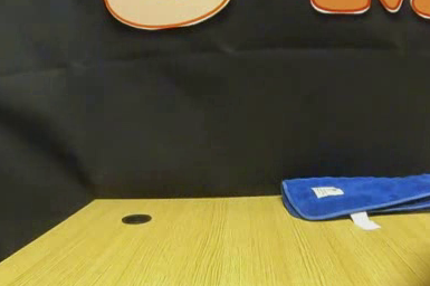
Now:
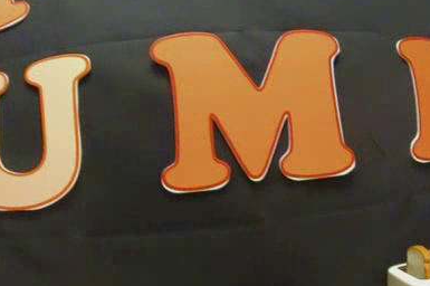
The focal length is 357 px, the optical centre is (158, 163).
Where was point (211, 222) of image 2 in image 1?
[354, 44]
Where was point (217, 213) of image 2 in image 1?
[359, 37]
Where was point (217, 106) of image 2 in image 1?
out of view
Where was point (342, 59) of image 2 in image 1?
out of view
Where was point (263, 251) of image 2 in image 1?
[396, 83]
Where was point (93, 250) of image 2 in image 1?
[245, 71]
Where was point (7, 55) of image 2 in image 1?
out of view
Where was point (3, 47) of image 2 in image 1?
out of view
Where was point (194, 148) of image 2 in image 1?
out of view
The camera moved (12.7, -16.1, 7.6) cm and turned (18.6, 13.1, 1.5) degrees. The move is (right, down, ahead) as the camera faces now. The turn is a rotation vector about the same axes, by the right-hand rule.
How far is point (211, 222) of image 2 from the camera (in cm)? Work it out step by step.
Same point in image 1: (354, 44)
Lens distortion: too large to triangulate
Estimated depth ≈ 61.2 cm
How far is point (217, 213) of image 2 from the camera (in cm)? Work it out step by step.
Same point in image 1: (359, 37)
Lens distortion: too large to triangulate
Estimated depth ≈ 61.2 cm
